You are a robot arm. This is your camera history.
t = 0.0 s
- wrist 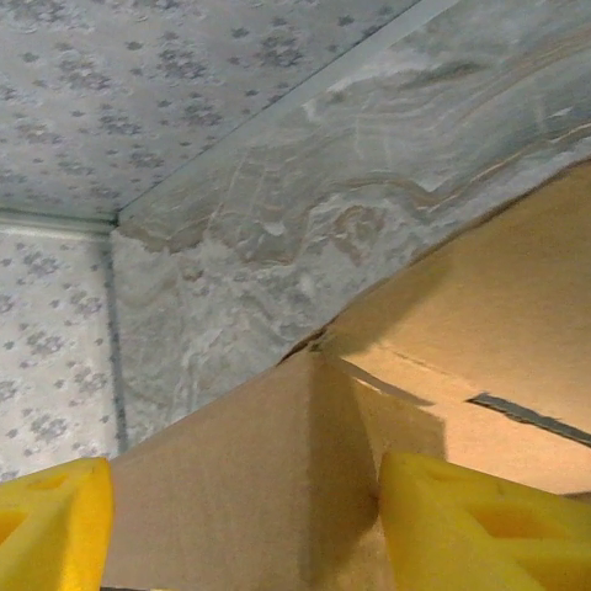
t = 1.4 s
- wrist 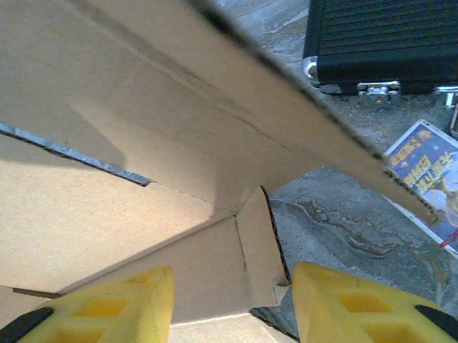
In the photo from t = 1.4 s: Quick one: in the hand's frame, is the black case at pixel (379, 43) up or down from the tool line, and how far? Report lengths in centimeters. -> 7.1 cm up
